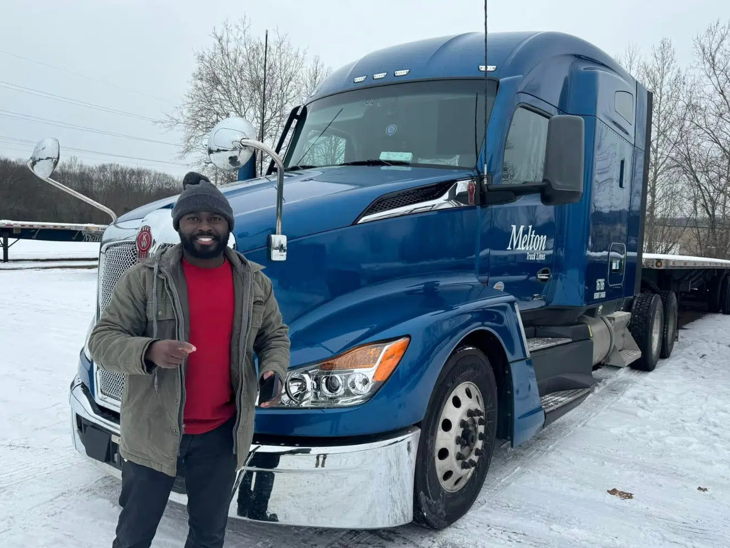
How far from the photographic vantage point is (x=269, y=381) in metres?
2.16

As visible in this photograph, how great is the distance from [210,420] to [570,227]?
11.3ft

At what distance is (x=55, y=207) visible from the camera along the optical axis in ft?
148

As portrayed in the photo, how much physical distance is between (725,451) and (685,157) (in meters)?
26.6

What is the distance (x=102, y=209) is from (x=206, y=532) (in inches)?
79.3

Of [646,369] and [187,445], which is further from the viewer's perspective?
[646,369]

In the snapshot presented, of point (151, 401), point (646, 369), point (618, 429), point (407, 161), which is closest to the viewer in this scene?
point (151, 401)

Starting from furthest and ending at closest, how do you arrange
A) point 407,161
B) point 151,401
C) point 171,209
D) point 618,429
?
point 618,429 > point 407,161 > point 171,209 > point 151,401

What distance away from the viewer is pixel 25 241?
1302 inches

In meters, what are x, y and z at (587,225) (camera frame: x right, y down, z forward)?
(1.83, -0.40, 4.84)

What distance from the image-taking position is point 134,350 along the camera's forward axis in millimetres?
1898

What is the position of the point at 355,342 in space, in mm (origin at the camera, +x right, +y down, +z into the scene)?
(-41, 308, 2649)

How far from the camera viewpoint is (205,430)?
2.15m

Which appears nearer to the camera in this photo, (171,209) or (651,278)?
(171,209)

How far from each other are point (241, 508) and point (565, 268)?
3164 mm

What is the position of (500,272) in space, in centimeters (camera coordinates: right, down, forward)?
(90, -1, 392)

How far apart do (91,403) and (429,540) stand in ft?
5.99

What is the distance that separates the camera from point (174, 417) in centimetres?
203

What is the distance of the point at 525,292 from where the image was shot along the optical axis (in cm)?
424

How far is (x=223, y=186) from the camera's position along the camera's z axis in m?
3.66

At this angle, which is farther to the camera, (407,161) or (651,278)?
(651,278)

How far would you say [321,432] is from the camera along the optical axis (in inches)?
100

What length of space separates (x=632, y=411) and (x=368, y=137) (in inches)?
141
